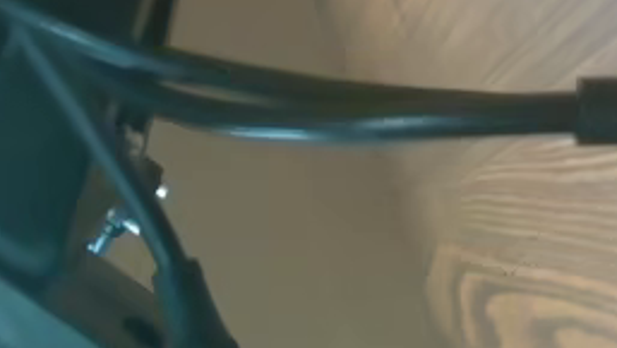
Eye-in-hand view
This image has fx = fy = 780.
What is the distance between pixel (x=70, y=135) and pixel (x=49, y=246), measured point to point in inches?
0.6
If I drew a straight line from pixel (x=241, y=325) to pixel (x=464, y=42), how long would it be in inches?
16.6
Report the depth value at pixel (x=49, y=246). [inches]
4.0
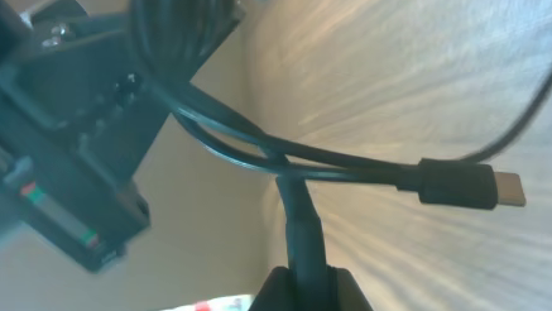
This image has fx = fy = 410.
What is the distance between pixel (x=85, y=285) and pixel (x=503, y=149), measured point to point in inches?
30.2
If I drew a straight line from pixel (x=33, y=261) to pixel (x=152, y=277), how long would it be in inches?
7.9
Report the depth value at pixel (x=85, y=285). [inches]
30.6
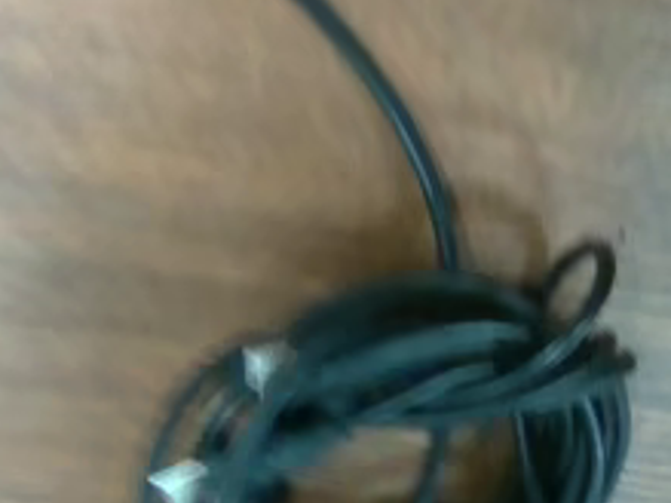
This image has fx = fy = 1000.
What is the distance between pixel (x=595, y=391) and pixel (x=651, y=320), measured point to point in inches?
0.8
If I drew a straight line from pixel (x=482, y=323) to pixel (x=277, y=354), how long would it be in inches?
1.5
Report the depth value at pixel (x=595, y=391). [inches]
7.3
